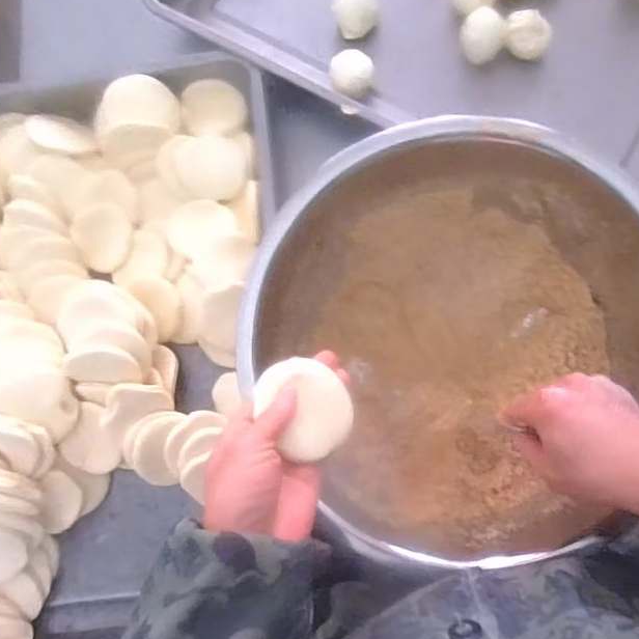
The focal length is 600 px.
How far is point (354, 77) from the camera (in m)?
0.626
